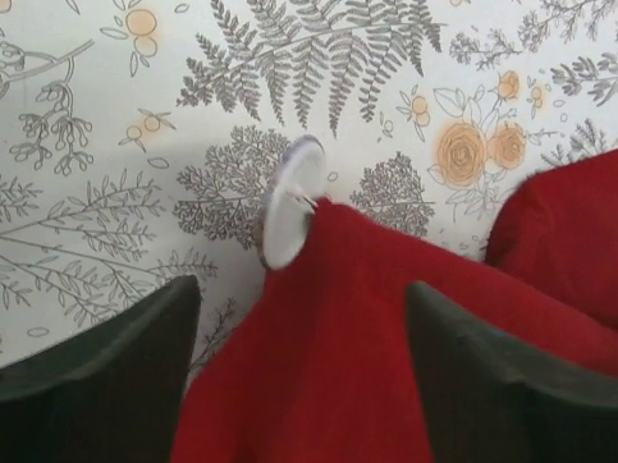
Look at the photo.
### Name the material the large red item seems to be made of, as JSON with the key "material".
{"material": "fabric"}

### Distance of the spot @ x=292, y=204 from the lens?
about 10 inches

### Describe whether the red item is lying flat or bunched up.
It is bunched up, with folds and a raised point.

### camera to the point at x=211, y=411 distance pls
about 9 inches

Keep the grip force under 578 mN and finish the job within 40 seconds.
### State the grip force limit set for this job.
Under 578 mN

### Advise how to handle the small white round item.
Grip it gently by its rim, without tugging what it touches.

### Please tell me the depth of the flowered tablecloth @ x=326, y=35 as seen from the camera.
about 10 inches

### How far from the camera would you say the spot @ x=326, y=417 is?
about 9 inches

